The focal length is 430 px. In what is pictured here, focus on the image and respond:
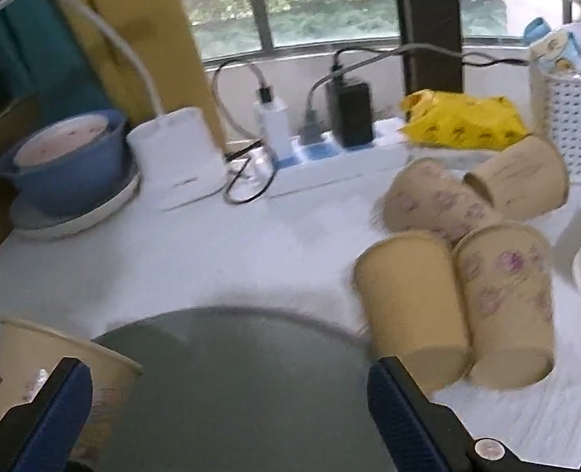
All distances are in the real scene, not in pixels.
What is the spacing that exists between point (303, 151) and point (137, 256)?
0.21m

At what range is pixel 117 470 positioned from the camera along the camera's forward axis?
0.22 m

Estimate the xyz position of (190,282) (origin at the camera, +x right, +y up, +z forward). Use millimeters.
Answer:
(-85, -40, 356)

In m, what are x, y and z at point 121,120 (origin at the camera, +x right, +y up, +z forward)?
(-0.195, 0.138, 0.463)

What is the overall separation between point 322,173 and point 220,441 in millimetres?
291

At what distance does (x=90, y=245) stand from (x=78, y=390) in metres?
0.36

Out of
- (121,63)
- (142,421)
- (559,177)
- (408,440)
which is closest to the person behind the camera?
(408,440)

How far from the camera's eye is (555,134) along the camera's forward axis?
36.0 cm

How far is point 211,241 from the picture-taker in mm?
399

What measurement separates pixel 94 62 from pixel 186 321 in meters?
0.34

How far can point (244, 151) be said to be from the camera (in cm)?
51.5

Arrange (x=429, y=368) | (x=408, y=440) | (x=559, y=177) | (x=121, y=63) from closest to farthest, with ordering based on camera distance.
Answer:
(x=408, y=440)
(x=429, y=368)
(x=559, y=177)
(x=121, y=63)

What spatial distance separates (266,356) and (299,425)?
59 millimetres

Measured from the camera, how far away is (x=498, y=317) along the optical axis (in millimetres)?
214

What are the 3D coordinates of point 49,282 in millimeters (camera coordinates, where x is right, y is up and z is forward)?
(-238, -46, 377)

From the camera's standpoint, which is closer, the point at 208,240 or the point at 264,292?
the point at 264,292

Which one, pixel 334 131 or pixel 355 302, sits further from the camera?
pixel 334 131

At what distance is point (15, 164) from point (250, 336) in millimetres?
349

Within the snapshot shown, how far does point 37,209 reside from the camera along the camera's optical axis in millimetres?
450

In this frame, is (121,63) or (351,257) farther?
(121,63)

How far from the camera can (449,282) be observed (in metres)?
0.24

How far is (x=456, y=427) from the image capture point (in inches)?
3.30

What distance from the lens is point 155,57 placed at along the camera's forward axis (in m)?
0.43
